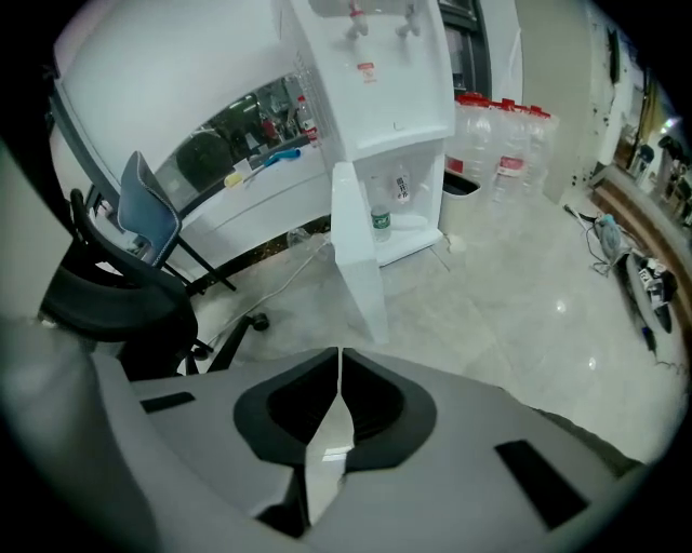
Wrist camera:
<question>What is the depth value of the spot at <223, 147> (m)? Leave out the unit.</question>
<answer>0.824</answer>
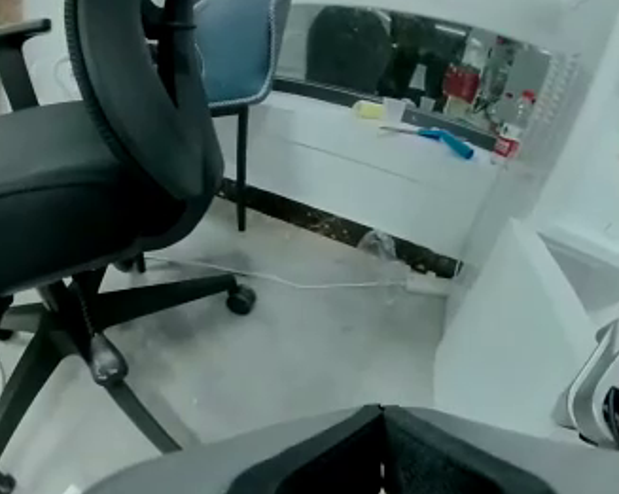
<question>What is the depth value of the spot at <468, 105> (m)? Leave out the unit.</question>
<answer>1.045</answer>
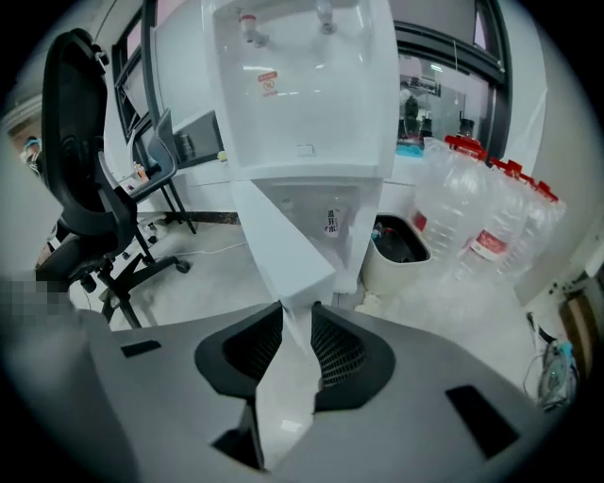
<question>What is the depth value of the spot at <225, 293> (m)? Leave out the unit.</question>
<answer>0.502</answer>
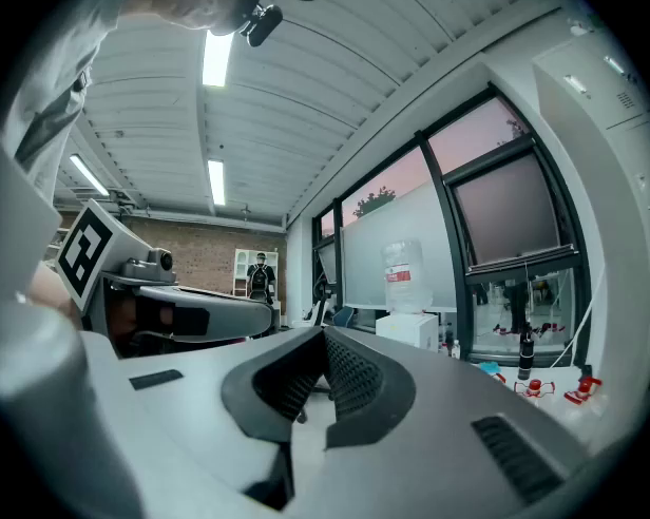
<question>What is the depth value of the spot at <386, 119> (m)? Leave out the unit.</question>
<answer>1.243</answer>
